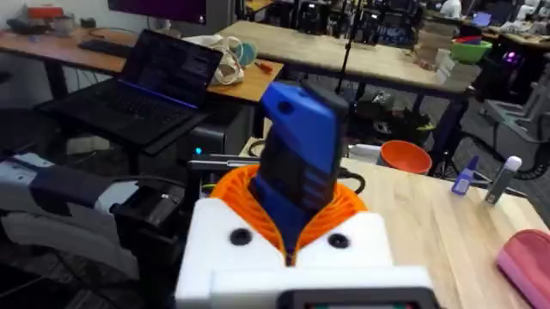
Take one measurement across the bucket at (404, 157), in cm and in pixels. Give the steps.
True span ≈ 15.1 cm
Opposite edges: (381, 150), (431, 162)
Span in the image = √((431 − 381)² + (162 − 150)²) = 51 px
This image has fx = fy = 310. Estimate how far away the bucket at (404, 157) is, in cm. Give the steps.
Depth = focal length × true span / span in the image = 310 × 15.1 / 51 = 91.8 cm
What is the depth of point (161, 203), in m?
0.361
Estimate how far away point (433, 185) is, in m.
0.843
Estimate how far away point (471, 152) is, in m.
2.670
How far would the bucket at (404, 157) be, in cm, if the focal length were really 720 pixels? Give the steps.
Depth = focal length × true span / span in the image = 720 × 15.1 / 51 = 213.2 cm
